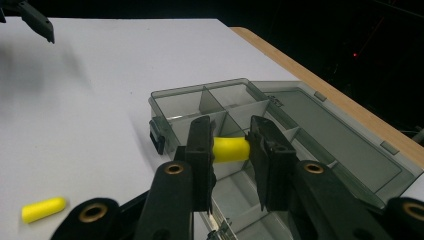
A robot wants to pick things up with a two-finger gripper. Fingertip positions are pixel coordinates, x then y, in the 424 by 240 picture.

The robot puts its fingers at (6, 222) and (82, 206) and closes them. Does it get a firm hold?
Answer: Yes

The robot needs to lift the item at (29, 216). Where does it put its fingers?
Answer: [[46, 192], [49, 232]]

